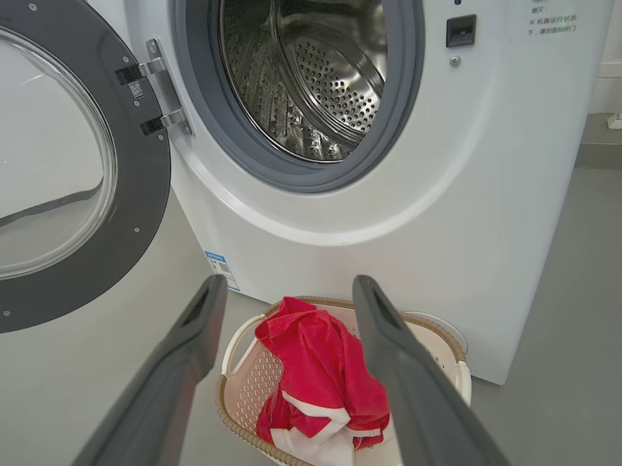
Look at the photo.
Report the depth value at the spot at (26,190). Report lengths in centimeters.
I'd say 41.1 centimeters.
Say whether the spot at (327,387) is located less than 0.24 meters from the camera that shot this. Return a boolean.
false
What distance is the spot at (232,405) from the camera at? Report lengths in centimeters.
Roughly 43.3 centimeters.
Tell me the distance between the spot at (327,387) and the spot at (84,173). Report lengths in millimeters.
My estimate is 475 millimeters.
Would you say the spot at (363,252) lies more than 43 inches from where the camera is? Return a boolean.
false
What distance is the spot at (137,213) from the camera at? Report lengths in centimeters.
51.9 centimeters.
